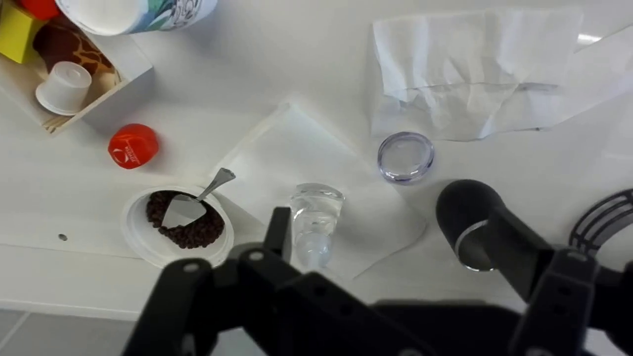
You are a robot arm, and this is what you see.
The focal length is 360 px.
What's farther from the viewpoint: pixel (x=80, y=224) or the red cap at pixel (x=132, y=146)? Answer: Looks like pixel (x=80, y=224).
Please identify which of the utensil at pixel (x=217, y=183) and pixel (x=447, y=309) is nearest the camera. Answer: It looks like pixel (x=447, y=309) is nearer.
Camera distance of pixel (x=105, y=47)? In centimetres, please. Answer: 38 centimetres from the camera.
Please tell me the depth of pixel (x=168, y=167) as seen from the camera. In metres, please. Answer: Pixel (x=168, y=167) sits about 0.52 metres away.
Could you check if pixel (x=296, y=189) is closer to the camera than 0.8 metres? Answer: Yes.
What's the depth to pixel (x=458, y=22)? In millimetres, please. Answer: 413 millimetres.
